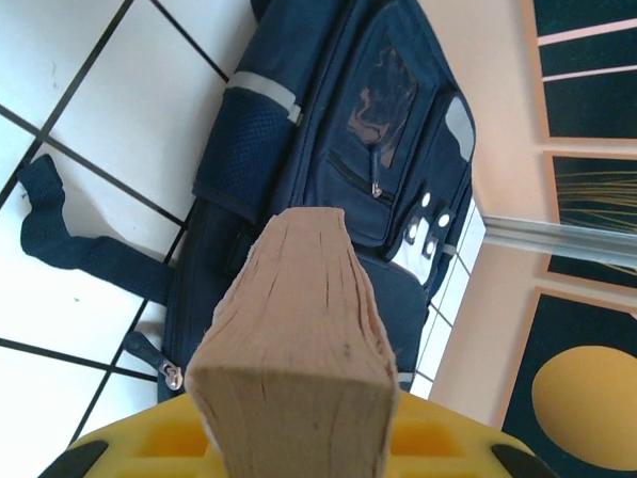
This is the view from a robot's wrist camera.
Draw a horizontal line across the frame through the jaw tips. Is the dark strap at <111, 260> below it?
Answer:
no
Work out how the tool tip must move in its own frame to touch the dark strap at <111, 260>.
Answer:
left: 0.106 m; down: 0.044 m; forward: 0.141 m
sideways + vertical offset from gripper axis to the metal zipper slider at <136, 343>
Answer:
left: 0.100 m; down: 0.100 m
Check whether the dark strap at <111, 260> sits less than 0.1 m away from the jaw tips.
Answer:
no
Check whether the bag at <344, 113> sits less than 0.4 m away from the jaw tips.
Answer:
yes
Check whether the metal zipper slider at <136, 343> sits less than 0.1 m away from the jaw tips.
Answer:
no
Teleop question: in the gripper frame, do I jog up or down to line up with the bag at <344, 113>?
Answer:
up
